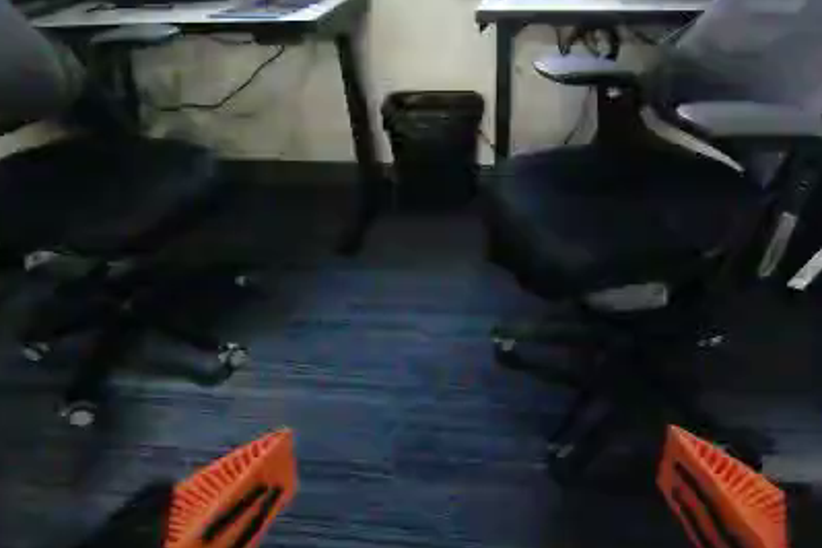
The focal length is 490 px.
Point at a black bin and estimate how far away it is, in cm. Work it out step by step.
Location: (433, 128)
Opposite edges: (432, 91), (432, 209)
Size in pixels = 209 - 91 = 118 px
Actual size ~ 43.0 cm
Distance = focal length * actual size / size in pixels = 490 * 43.0 / 118 = 178.6 cm
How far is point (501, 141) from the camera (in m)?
1.879
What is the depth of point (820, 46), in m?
0.714
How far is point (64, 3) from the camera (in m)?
1.608
